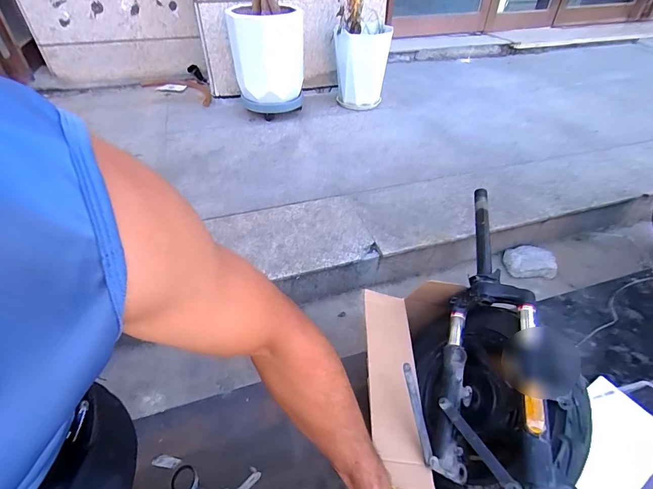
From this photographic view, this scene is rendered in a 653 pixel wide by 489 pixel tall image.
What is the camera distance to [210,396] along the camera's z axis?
85.5cm

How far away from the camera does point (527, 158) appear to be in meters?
1.428

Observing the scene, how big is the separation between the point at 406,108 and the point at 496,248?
3.164 ft

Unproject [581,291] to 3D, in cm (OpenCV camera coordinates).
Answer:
(81.4, 14.9, 111.4)

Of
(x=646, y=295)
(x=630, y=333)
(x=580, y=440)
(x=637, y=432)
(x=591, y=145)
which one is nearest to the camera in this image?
(x=580, y=440)

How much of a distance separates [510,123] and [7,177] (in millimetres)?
1839

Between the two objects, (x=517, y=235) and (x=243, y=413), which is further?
(x=517, y=235)

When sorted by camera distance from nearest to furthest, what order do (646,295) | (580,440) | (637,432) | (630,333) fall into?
1. (580,440)
2. (637,432)
3. (630,333)
4. (646,295)

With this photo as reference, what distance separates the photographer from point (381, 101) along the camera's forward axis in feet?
5.956

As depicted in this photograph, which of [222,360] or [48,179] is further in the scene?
[222,360]

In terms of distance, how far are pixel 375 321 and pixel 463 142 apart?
109.2 centimetres

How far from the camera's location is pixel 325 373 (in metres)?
0.399

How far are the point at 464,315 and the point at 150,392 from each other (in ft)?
2.468

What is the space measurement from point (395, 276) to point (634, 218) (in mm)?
1026

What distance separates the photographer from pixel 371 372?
2.078 ft

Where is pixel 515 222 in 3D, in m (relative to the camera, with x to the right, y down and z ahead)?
(0.615, -0.073, 1.134)

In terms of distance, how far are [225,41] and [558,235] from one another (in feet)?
5.238

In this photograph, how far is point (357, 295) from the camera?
1.068 metres

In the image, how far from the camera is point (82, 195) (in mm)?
162

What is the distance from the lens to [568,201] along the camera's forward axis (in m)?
1.228

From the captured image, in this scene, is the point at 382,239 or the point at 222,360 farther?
the point at 382,239

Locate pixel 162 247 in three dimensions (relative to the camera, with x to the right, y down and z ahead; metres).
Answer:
(-0.097, 0.002, 0.207)

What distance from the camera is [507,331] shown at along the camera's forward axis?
2.186ft
